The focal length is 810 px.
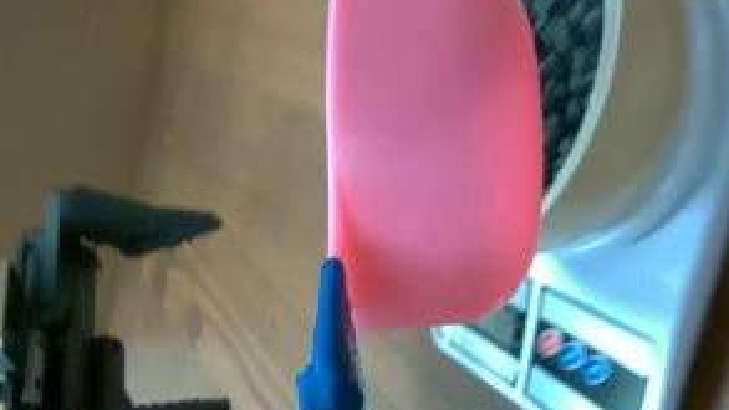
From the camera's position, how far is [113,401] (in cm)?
42.6

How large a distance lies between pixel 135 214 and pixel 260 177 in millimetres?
299

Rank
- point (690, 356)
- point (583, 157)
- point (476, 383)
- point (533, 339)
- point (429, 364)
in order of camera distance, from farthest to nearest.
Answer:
point (429, 364)
point (476, 383)
point (533, 339)
point (690, 356)
point (583, 157)

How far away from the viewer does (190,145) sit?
2.886 feet

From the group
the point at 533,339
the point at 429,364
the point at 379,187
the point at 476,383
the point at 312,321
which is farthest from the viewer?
the point at 312,321

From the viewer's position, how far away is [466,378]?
44.6cm

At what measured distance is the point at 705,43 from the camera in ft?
0.961

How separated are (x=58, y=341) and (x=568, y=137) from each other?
10.62 inches

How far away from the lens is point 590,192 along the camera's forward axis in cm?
27.3

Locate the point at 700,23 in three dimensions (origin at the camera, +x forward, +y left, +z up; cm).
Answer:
(29.4, -12.3, 6.7)

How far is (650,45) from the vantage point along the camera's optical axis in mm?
261

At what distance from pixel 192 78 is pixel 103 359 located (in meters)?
0.517

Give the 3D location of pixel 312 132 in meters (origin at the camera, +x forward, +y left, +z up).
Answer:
(0.634, 0.041, 0.057)

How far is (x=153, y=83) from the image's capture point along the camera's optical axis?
1.029 metres

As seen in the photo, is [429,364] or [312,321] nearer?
[429,364]

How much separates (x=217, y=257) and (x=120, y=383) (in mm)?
343

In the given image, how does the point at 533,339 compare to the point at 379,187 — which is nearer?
the point at 379,187

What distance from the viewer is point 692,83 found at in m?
0.290

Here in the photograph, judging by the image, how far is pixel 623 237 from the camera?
32.0 centimetres

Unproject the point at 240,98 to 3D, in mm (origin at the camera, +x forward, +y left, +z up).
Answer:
(764, 119, 102)

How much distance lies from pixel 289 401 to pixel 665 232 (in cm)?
37.9

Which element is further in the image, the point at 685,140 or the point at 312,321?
the point at 312,321

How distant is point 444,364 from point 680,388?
6.60 inches
